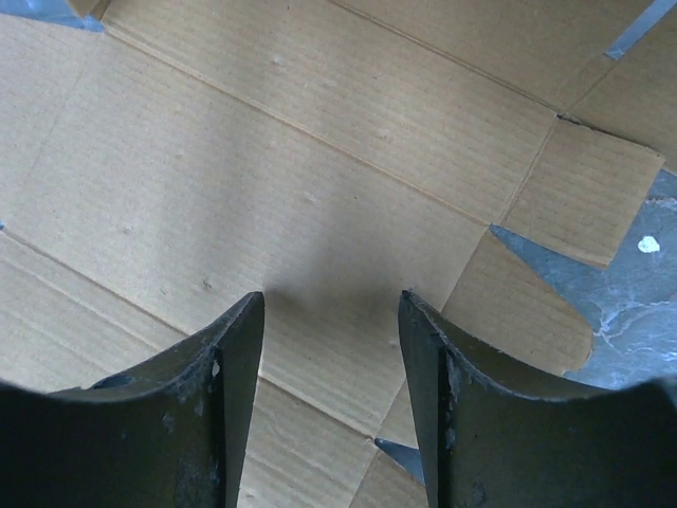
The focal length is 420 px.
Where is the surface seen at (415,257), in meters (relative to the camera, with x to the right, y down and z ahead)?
(0.029, 0.001, 0.153)

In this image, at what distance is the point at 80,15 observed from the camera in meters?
0.166

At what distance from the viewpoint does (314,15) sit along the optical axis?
6.26 inches

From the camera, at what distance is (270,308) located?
15.7cm

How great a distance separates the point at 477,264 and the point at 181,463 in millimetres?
117

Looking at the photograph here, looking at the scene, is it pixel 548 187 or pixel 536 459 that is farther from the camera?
pixel 548 187

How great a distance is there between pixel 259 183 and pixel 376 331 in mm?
71

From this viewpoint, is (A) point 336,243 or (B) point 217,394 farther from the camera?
(A) point 336,243

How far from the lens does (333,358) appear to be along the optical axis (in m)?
0.154

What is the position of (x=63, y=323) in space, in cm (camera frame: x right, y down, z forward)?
(-10.9, 2.7, 16.4)

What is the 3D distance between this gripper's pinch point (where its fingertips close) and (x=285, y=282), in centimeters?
2.0

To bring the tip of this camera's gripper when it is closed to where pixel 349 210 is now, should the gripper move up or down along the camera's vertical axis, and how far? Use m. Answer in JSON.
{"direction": "up", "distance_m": 0.035}

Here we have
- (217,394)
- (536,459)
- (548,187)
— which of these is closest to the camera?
(536,459)

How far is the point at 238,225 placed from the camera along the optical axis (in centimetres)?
15.8

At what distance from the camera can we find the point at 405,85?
0.509 feet

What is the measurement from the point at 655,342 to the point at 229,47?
0.193 m

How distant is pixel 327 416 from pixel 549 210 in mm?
111

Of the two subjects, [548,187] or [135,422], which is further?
[548,187]

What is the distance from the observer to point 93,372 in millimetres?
162

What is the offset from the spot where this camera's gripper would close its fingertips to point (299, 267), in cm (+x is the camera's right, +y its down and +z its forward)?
(-1.2, -1.3, 0.7)

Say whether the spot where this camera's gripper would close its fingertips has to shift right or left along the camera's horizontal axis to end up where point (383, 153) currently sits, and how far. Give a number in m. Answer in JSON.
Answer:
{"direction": "right", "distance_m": 0.020}

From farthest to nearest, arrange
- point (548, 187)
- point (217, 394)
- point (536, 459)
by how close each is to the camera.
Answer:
point (548, 187) → point (217, 394) → point (536, 459)

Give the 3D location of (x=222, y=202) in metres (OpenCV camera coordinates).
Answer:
(-0.044, -0.020, 0.159)

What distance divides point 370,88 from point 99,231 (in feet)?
0.394

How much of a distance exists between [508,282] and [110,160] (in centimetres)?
16.1

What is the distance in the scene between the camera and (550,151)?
5.90 inches

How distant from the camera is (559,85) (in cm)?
15.0
